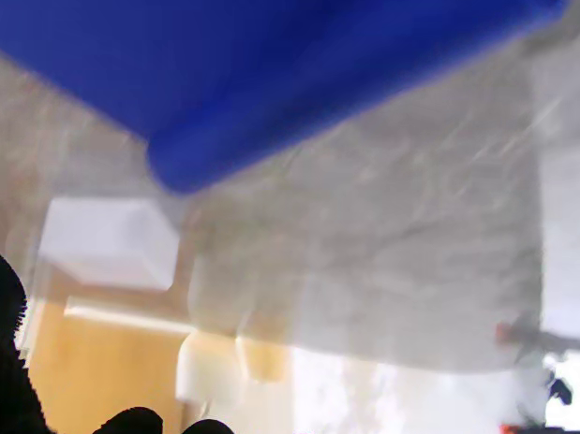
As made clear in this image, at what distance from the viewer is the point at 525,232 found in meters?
0.257

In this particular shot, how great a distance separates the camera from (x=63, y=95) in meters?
0.170

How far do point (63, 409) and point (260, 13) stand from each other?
43.2 centimetres

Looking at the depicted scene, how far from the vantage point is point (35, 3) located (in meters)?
0.126

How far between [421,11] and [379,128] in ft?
0.242

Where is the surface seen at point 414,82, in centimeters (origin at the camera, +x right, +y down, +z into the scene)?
(2.7, -3.0, 13.2)

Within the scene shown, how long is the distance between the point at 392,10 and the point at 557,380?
61.2 cm

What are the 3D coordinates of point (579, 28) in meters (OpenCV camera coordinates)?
(0.065, -0.044, 0.145)

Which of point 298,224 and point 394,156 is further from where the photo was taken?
point 298,224

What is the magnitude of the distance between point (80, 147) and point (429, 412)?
50.9 cm

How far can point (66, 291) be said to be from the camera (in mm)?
438

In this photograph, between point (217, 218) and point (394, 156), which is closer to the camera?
point (394, 156)

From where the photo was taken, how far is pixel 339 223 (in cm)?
26.0

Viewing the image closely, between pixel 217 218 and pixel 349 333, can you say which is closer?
pixel 217 218

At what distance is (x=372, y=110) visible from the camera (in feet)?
0.576

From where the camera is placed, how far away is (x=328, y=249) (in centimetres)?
29.3

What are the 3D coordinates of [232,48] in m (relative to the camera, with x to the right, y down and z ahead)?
(-0.015, -0.043, 0.135)

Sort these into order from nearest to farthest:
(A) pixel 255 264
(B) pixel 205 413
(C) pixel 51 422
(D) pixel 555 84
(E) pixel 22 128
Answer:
(D) pixel 555 84, (E) pixel 22 128, (A) pixel 255 264, (C) pixel 51 422, (B) pixel 205 413

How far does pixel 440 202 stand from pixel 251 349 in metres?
0.360

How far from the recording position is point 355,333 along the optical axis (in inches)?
18.87

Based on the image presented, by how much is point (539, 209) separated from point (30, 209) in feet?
0.793

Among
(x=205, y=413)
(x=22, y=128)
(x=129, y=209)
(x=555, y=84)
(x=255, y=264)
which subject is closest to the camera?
(x=555, y=84)

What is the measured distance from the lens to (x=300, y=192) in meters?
0.230
